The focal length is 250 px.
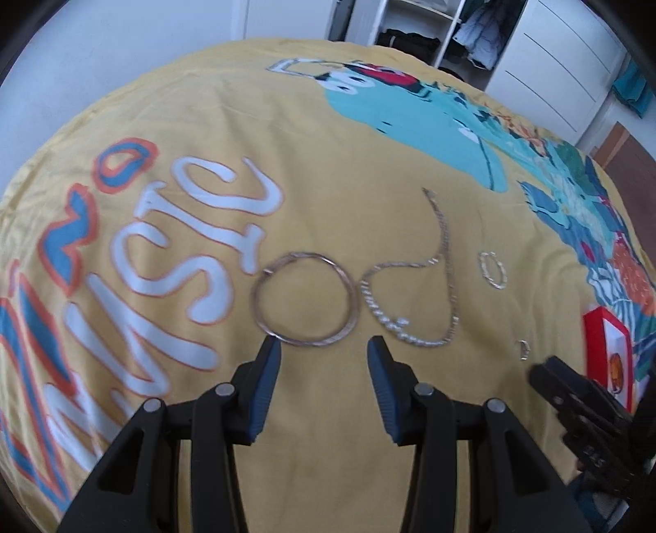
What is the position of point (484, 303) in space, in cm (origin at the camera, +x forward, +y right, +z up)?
(18.3, 13.6, -2.3)

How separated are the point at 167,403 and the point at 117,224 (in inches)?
5.65

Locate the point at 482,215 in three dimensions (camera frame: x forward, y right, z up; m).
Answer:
(0.236, 0.177, 0.068)

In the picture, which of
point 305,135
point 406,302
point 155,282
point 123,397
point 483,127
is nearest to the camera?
point 123,397

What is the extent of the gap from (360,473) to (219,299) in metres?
0.134

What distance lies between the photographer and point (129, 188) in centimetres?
16.7

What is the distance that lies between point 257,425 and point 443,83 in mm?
886

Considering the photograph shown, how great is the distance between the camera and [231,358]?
0.426ft

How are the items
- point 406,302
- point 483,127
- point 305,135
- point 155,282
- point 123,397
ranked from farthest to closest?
point 483,127 → point 305,135 → point 406,302 → point 155,282 → point 123,397

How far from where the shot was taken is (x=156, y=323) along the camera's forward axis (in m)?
0.124

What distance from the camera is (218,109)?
9.48 inches

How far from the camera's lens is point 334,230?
0.191 m

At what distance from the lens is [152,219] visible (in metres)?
0.157

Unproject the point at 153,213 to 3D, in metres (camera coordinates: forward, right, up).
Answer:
(0.159, -0.133, 0.049)

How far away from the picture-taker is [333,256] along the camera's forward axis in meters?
0.181

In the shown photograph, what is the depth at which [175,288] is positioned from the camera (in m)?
0.139

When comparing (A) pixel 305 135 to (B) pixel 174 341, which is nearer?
(B) pixel 174 341

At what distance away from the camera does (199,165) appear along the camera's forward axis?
0.192 meters

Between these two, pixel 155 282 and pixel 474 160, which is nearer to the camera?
pixel 155 282

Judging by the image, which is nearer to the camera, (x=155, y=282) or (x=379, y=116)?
(x=155, y=282)

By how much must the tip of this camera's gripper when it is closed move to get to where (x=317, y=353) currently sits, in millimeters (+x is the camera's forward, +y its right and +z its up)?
(15, -4, -11)

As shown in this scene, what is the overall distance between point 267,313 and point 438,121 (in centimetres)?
42.8

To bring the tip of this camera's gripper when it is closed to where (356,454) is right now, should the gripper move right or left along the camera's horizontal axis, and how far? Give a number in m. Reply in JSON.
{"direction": "right", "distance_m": 0.018}

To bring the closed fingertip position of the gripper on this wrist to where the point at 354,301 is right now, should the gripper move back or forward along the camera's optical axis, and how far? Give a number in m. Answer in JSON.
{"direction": "forward", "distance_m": 0.037}

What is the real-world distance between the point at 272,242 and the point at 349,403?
0.118 meters

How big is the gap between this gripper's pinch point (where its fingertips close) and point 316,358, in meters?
0.019

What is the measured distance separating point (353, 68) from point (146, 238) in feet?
1.892
